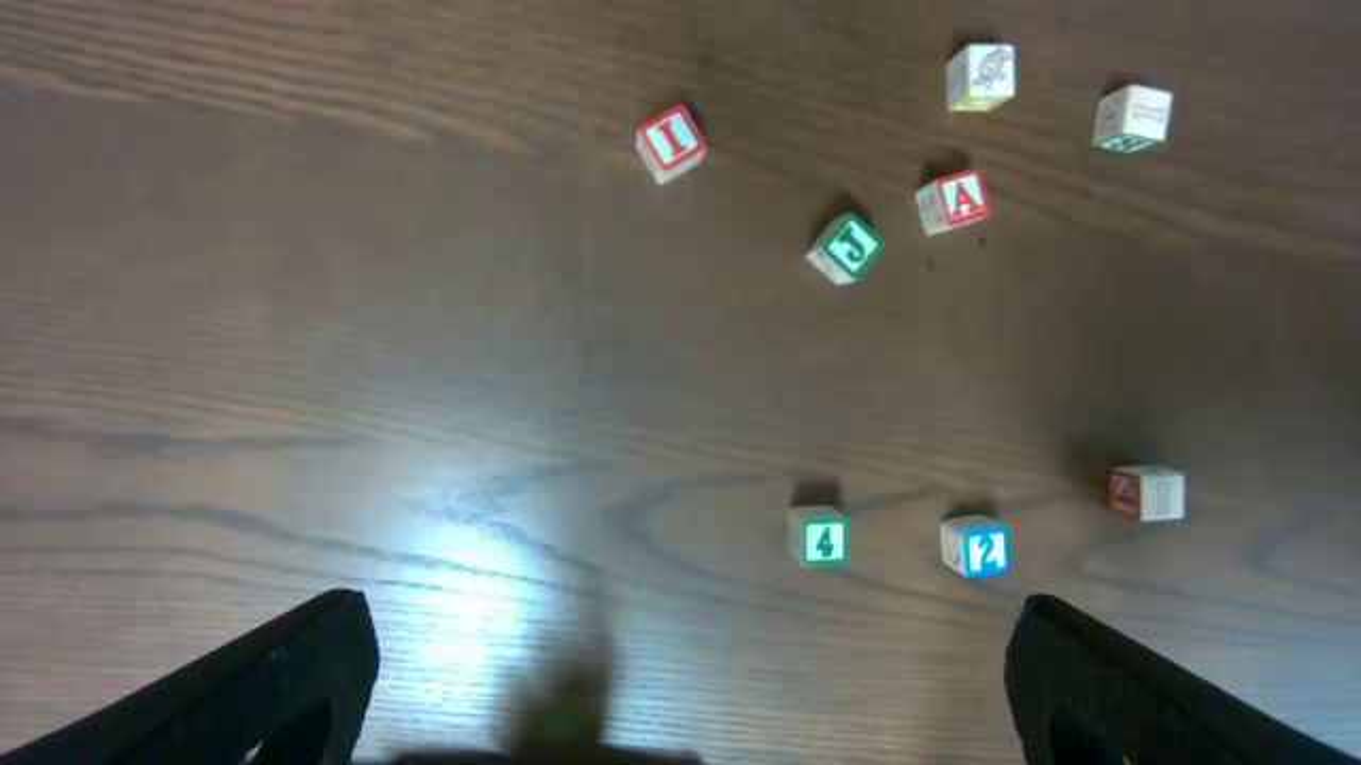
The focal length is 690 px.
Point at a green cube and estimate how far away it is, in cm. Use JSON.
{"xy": [847, 247], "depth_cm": 40.8}
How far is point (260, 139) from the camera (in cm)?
39.9
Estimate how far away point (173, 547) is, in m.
0.404
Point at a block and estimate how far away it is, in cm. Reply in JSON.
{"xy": [1136, 107], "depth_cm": 42.4}
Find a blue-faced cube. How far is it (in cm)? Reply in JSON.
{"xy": [975, 534], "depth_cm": 42.7}
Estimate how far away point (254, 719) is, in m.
0.071
